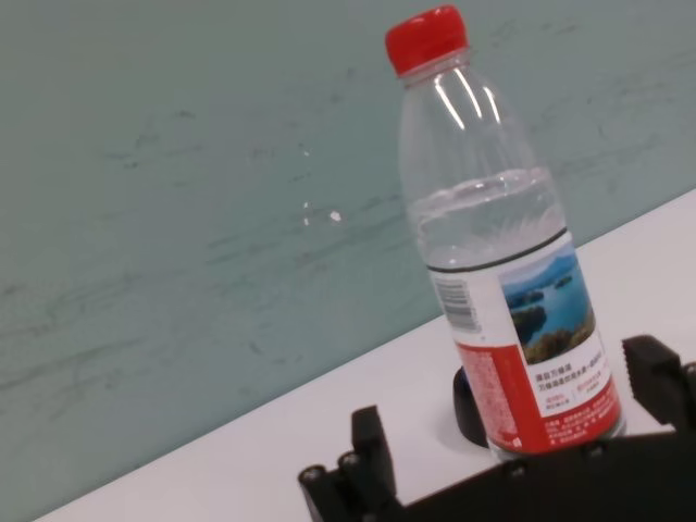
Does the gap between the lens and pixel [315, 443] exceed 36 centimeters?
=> Yes
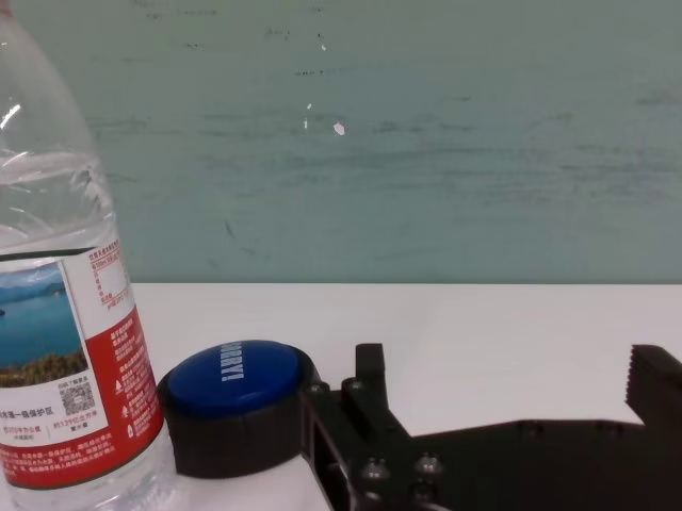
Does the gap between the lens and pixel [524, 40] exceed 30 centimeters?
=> Yes
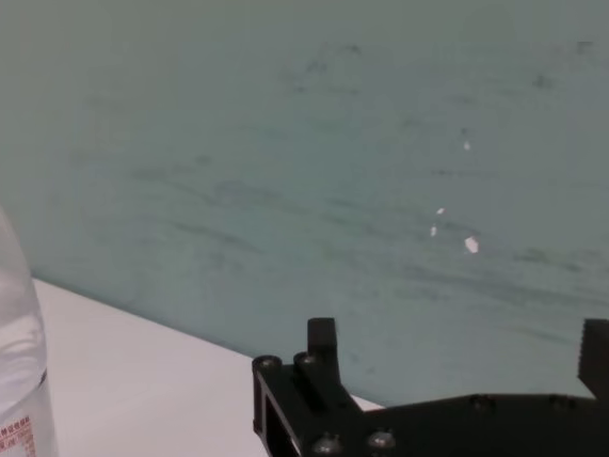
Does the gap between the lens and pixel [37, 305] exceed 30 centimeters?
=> No
